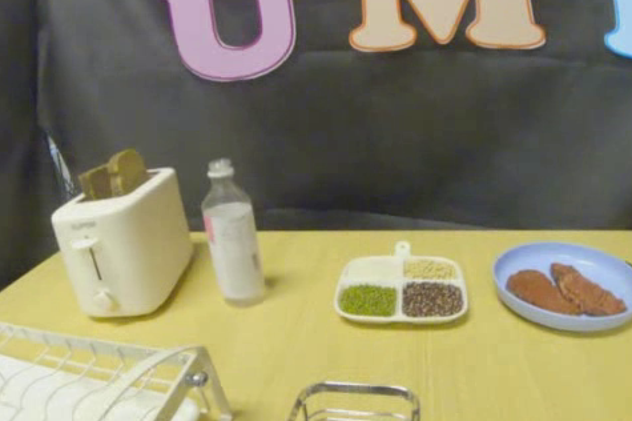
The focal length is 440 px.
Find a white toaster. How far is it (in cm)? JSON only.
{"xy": [127, 249], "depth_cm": 47.3}
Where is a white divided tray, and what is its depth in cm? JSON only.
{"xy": [381, 269], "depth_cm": 57.5}
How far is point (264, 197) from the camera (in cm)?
84.1
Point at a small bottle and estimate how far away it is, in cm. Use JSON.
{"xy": [226, 209], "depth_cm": 48.8}
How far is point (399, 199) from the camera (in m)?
0.800
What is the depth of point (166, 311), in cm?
52.9
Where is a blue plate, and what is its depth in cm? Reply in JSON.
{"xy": [599, 265], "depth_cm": 52.3}
